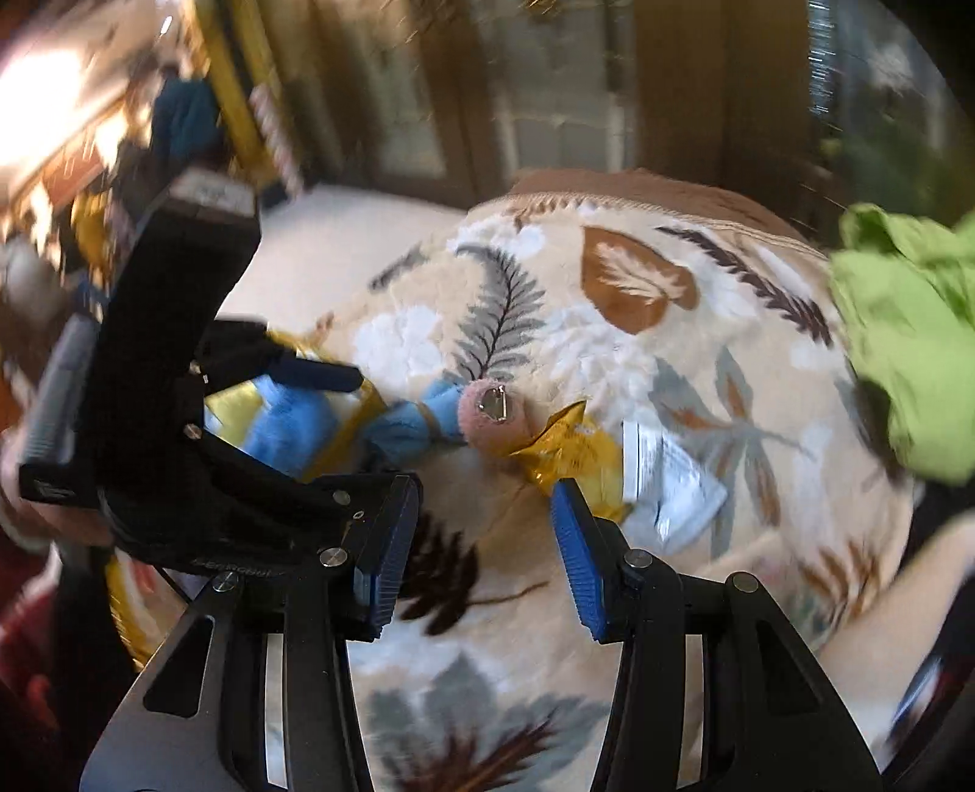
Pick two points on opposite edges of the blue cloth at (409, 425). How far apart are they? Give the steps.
Actual span ≈ 6.2 cm
Edge pixels: (364, 441), (457, 409)
Apparent span = √((457 − 364)² + (441 − 409)²) = 98 px
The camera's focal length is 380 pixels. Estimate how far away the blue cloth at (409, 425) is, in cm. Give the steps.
Depth = focal length × actual span / apparent span = 380 × 6.2 / 98 = 24.0 cm
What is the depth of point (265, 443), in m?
0.194
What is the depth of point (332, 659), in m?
0.049
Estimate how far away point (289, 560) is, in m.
0.101
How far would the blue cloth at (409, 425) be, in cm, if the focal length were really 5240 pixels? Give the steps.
Depth = focal length × actual span / apparent span = 5240 × 6.2 / 98 = 331.5 cm
